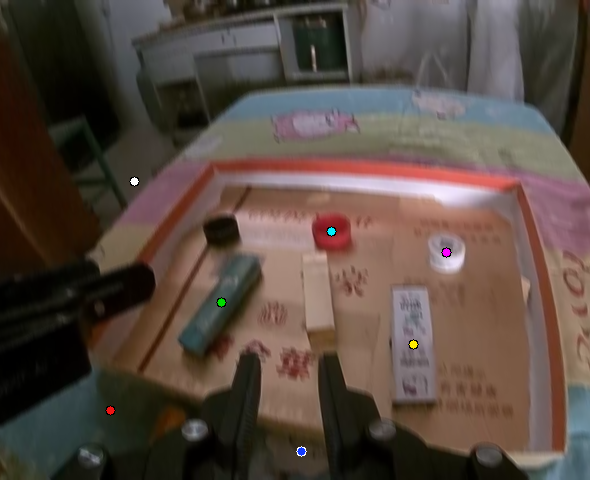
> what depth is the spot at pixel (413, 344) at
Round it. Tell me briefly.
Somewhere near 18 centimetres.
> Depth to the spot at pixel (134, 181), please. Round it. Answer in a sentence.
That's 183 centimetres.
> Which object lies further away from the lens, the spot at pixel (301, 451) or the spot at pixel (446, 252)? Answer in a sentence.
That would be the spot at pixel (446, 252).
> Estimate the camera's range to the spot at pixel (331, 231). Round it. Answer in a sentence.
The camera is 27 centimetres from the spot at pixel (331, 231).
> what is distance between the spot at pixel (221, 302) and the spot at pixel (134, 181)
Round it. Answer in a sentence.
My estimate is 186 centimetres.
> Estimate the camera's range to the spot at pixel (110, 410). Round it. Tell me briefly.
19 centimetres.
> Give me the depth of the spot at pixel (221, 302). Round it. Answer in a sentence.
That's 23 centimetres.
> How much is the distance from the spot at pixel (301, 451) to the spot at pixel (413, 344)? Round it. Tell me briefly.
Roughly 9 centimetres in a straight line.
